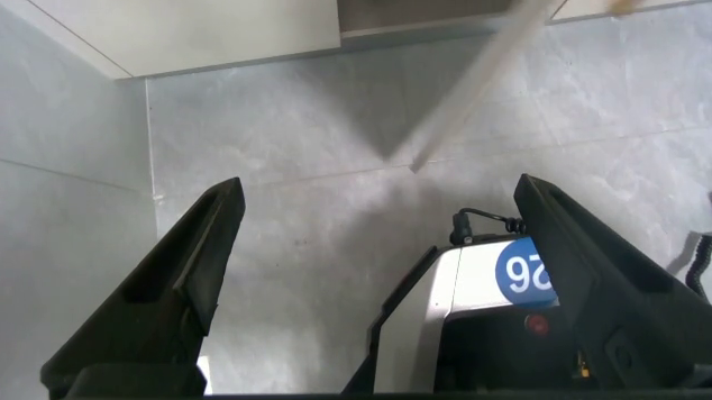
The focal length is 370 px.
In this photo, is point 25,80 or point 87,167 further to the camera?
point 87,167

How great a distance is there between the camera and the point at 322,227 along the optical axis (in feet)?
2.41

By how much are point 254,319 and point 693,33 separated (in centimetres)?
111.1

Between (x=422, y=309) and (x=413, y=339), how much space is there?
0.137 feet

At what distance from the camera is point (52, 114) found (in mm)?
520

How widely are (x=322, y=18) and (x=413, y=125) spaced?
0.28 m

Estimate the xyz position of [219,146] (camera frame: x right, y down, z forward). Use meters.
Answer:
(-0.281, -0.110, 0.747)

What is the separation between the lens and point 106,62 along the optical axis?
1.930ft

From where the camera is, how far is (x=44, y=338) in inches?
17.87

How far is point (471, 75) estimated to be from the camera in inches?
30.19

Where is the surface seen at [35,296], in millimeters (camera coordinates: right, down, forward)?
(-409, 123, 452)

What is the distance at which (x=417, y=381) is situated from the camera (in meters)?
0.47

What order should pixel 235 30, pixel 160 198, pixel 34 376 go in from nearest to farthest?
pixel 34 376 < pixel 235 30 < pixel 160 198

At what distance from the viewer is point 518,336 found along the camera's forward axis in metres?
0.49

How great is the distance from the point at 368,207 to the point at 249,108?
0.32 metres

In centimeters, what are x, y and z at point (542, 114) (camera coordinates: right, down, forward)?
(39.0, -18.0, 75.9)

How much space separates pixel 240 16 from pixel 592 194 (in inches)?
29.13

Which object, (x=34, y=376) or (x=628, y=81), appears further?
(x=628, y=81)

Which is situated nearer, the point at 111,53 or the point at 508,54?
the point at 111,53

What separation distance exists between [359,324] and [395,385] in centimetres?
24.7

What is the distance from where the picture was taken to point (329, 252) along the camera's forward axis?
72.8 cm

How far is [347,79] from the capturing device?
0.77 metres

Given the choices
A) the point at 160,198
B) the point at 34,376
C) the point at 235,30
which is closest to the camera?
the point at 34,376
